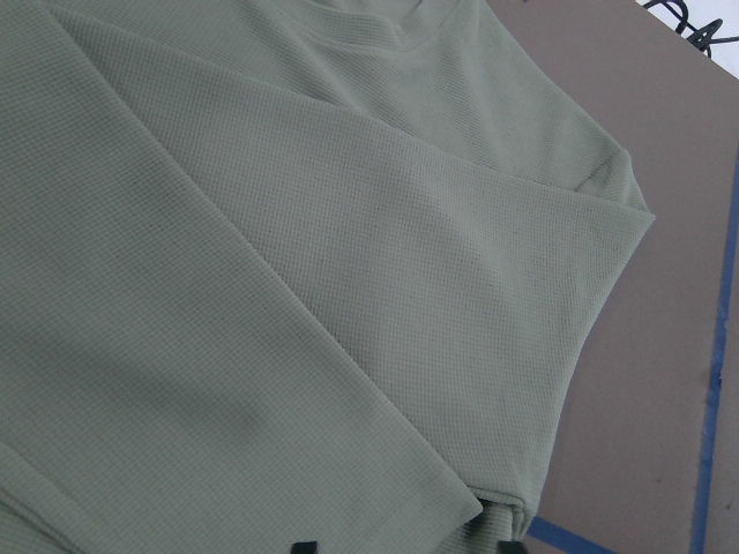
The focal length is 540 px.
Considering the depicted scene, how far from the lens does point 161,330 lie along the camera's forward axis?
225 millimetres

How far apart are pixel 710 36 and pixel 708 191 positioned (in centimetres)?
22.2

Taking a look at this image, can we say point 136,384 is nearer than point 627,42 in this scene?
Yes

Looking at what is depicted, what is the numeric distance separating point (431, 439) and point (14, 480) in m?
0.171

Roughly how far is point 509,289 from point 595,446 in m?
0.098

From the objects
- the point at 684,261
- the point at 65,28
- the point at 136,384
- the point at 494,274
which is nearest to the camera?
the point at 136,384

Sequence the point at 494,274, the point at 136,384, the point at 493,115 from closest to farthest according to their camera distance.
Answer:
the point at 136,384 → the point at 494,274 → the point at 493,115

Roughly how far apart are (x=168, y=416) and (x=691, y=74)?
0.460 m

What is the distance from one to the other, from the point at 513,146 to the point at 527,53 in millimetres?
78

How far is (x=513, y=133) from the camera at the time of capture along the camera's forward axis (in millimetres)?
339

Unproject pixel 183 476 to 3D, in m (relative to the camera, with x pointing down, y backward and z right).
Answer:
(0.078, -0.213, -0.074)

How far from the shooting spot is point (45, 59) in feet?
0.779

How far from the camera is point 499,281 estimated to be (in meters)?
0.303

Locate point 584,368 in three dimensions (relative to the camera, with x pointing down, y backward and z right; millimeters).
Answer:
(51, -308, 123)

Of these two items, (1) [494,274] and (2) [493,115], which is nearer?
(1) [494,274]

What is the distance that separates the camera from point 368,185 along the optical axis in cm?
28.7

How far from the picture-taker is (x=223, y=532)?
0.212 m

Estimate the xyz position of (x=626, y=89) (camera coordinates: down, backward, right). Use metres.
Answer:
(-0.141, -0.395, 0.189)

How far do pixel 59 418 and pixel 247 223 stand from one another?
0.111 meters

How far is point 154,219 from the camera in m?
0.237

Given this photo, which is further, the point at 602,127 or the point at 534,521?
the point at 602,127

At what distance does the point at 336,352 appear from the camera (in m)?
0.250

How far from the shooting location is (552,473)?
0.923 ft
